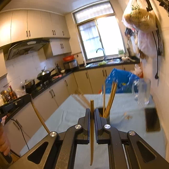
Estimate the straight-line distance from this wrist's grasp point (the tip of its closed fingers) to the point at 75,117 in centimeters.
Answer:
38.1

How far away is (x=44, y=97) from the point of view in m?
1.128

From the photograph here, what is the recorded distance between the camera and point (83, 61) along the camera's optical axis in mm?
2162

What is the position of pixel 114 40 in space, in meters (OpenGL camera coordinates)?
(0.730, 1.122, -1.682)

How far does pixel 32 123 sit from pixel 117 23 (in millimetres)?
2647

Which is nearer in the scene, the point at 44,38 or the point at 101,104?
the point at 101,104

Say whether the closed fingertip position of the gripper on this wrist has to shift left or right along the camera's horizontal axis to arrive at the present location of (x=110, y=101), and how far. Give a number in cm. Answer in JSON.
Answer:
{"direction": "right", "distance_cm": 9.1}

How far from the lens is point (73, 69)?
183.5 cm

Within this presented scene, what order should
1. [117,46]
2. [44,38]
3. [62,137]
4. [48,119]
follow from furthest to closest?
1. [117,46]
2. [44,38]
3. [48,119]
4. [62,137]

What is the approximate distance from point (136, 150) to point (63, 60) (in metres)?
2.389

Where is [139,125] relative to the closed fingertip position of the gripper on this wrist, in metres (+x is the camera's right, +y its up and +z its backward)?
(0.243, -0.144, -0.146)

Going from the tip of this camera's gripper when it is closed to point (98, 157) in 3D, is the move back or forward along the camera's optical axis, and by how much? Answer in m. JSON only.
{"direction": "forward", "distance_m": 0.075}

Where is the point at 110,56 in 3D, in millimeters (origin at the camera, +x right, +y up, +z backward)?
(648, 736, -1886)

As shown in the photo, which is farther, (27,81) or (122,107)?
(27,81)

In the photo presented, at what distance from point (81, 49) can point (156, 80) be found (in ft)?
6.396

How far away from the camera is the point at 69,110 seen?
21.32 inches

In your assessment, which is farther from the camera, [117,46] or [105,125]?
[117,46]

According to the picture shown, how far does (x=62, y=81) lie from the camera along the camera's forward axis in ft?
4.942

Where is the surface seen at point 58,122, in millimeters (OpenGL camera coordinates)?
(-174, -240, -454)

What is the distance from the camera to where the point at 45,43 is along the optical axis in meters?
1.248

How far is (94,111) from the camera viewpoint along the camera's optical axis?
10.9cm

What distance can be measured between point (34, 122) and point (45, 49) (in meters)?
1.549

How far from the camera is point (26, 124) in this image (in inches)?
29.92

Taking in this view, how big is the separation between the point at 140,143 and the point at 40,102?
4.097ft

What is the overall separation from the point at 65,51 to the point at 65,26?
2.633ft

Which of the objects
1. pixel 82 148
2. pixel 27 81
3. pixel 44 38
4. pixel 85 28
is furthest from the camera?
pixel 85 28

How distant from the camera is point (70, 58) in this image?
204.8 centimetres
